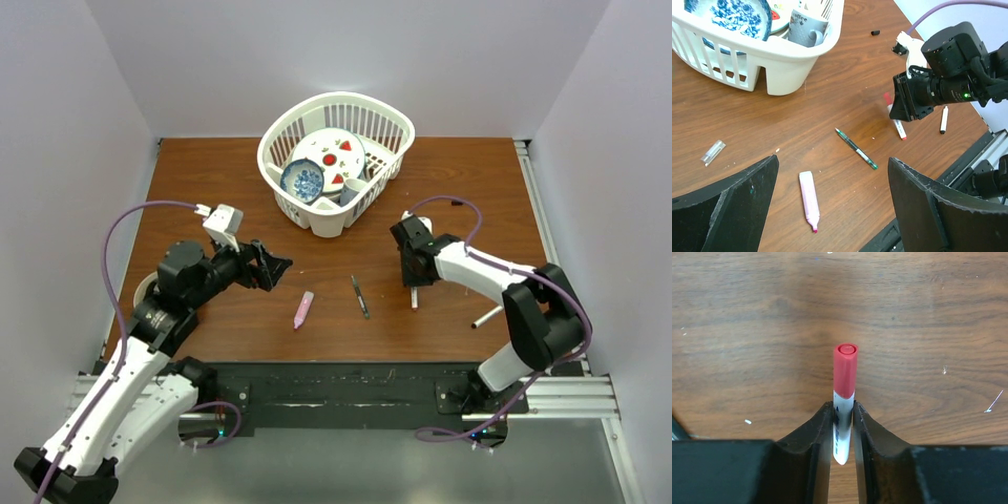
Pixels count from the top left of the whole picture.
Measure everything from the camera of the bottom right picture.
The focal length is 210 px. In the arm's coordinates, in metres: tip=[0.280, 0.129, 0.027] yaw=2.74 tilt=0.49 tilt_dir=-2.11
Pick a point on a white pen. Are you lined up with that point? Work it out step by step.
White pen: at (842, 444)
Spot straight below the gripper: (842, 406)
Offset right in the picture ≈ 0.001 m
Offset up in the picture ≈ -0.035 m
Picture right, in the arm's axes = (cos(yaw), sin(yaw)) = (cos(2.74), sin(2.74)) = (-0.920, 0.391)
Picture up, in the arm's axes = (-sin(yaw), cos(yaw)) = (-0.391, -0.920)
Move = offset right × picture right + offset up × picture up = 0.001 × (-0.920, 0.391) + (-0.035) × (-0.391, -0.920) = (0.013, 0.033) m
Goal = tip + move = (0.280, 0.129) + (0.013, 0.033) = (0.293, 0.162) m
Length of the move = √(0.013² + 0.033²) = 0.035 m
Lined up (within 0.02 m)? 0.035 ≥ 0.02, so no
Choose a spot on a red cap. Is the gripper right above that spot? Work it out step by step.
Red cap: at (845, 370)
Spot straight below the gripper: (842, 406)
Offset right in the picture ≈ 0.000 m
Offset up in the picture ≈ 0.036 m
Picture right, in the arm's axes = (cos(yaw), sin(yaw)) = (cos(2.74), sin(2.74)) = (-0.920, 0.391)
Picture up, in the arm's axes = (-sin(yaw), cos(yaw)) = (-0.391, -0.920)
Move = offset right × picture right + offset up × picture up = 0.000 × (-0.920, 0.391) + 0.036 × (-0.391, -0.920) = (-0.014, -0.033) m
Goal = tip + move = (0.280, 0.129) + (-0.014, -0.033) = (0.266, 0.096) m
Length of the move = √((-0.014)² + (-0.033)²) = 0.036 m
Lined up (within 0.02 m)? 0.036 ≥ 0.02, so no
